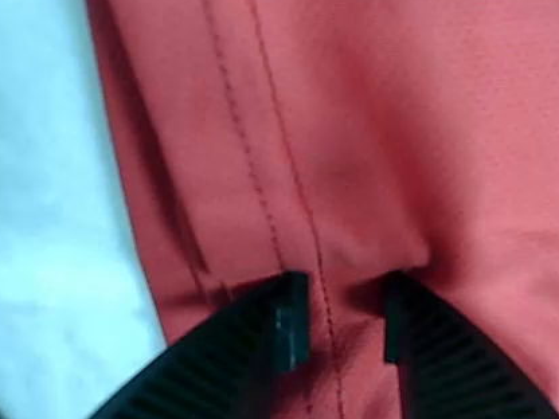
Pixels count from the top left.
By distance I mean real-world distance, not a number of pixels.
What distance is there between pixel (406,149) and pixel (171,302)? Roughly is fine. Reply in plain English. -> I get 0.06 m.
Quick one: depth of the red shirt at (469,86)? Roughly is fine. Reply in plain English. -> I'd say 0.10 m.
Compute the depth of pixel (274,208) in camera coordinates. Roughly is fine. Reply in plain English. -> Around 0.11 m.
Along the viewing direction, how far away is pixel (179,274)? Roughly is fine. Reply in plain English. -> Estimated at 0.12 m.
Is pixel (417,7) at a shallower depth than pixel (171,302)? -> yes
